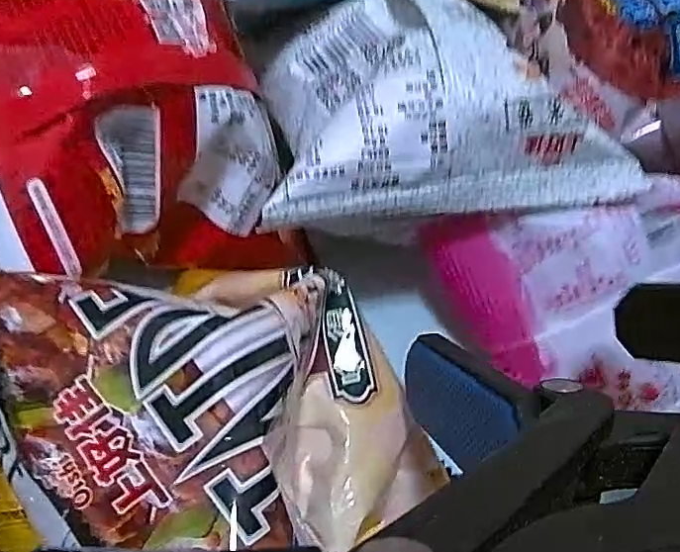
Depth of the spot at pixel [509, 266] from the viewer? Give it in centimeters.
21.3 cm
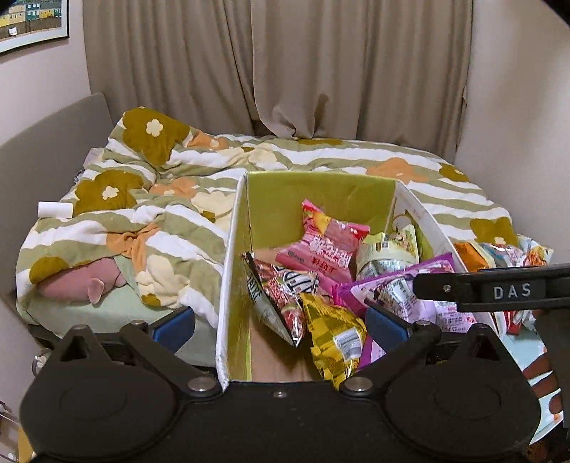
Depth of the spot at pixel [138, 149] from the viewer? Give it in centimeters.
95.3 cm
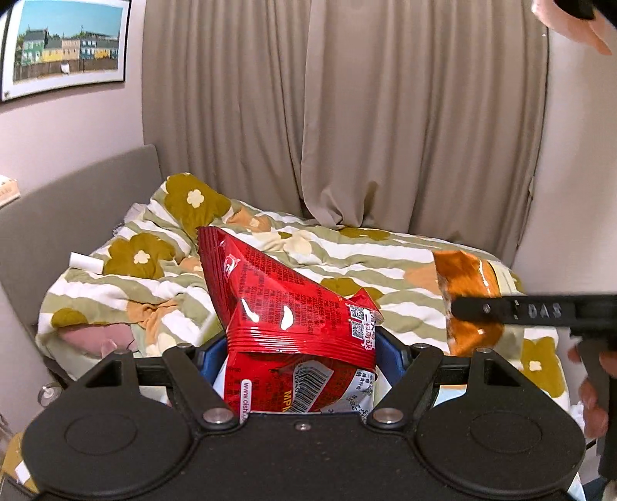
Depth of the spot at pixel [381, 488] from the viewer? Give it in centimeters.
3.9 cm
